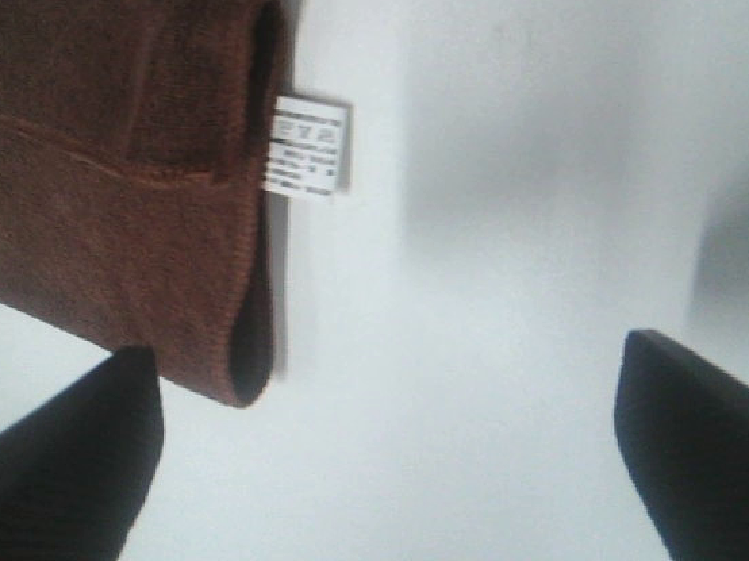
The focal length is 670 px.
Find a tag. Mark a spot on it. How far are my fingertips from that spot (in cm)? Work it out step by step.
Where the fingertips would meet: at (381, 389), depth ≈ 12.0 cm
Tag: at (307, 146), depth ≈ 18.1 cm
Forward = object depth − fingertip depth = 18.1 − 12.0 = 6.1 cm
Right of the fingertips ≈ -2.0 cm
Down from the fingertips ≈ -4.9 cm
Distance = √(forward² + right² + down²) = √(6.1² + (-2.0)² + (-4.9)²) = 8.1 cm
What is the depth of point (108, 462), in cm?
10.0
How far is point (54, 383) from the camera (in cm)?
28.0
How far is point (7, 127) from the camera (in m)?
0.215
